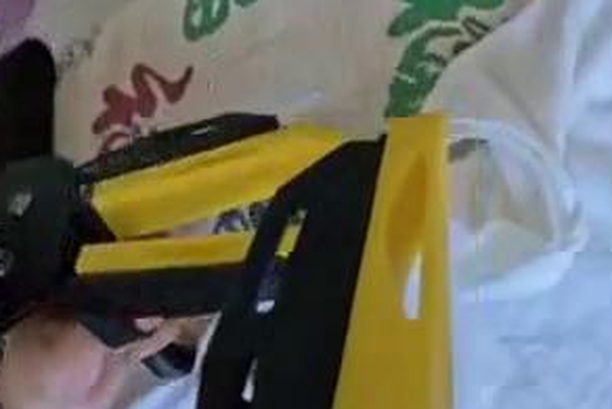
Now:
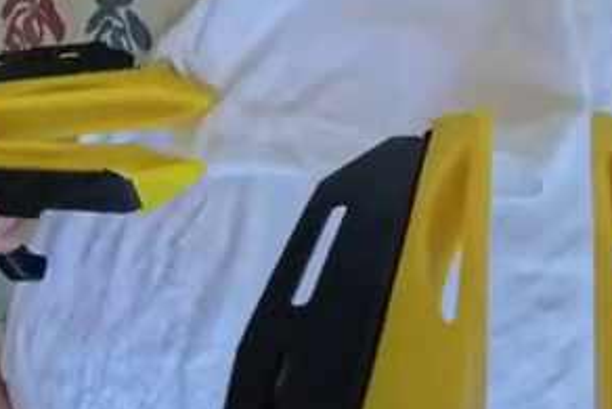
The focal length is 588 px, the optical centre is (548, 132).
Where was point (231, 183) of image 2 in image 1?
out of view
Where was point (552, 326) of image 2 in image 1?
out of view
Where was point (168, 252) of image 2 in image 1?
out of view
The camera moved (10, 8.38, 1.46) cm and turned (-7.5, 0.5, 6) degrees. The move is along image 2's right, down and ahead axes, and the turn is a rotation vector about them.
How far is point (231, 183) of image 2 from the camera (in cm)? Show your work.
Match in image 1: out of view, so can't triangulate
Estimated depth ≈ 26.5 cm
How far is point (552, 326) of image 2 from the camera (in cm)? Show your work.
Match in image 1: out of view, so can't triangulate
Estimated depth ≈ 21.5 cm
